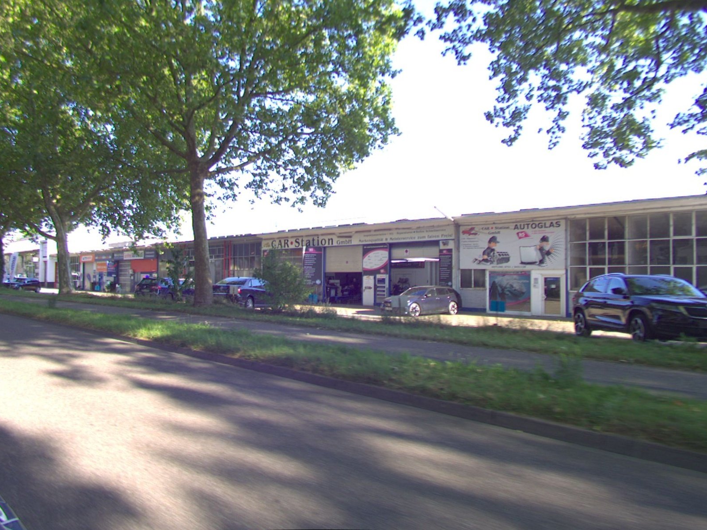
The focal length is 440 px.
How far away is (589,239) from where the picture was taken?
2194 centimetres

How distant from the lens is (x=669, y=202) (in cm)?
2008

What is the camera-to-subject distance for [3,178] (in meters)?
25.8

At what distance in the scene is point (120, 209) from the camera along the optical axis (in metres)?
34.0

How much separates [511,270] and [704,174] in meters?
11.4

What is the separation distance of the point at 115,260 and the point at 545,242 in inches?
1931

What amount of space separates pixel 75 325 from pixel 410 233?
66.0ft

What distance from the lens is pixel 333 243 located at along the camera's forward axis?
1244 inches

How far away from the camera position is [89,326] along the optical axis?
437 inches

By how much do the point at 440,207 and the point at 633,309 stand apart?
1484 centimetres

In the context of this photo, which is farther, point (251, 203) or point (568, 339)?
point (251, 203)

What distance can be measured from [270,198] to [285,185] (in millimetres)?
971

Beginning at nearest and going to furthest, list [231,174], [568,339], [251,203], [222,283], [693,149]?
[568,339]
[693,149]
[222,283]
[251,203]
[231,174]

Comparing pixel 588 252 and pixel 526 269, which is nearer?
pixel 588 252

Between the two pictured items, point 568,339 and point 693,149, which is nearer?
point 568,339

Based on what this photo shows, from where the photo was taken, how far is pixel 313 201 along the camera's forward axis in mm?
20777

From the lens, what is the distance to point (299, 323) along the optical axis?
10710 mm

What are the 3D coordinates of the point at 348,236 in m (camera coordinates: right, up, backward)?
(-0.39, 1.94, -30.68)

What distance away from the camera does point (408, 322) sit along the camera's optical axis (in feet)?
33.7

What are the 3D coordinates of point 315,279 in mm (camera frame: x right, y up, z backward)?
(-1289, -482, -14776)

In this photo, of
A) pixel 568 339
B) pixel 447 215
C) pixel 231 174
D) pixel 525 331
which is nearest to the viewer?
pixel 568 339

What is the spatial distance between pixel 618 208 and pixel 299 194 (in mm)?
14887

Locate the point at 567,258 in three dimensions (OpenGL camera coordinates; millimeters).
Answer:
(10446, 299, -22429)
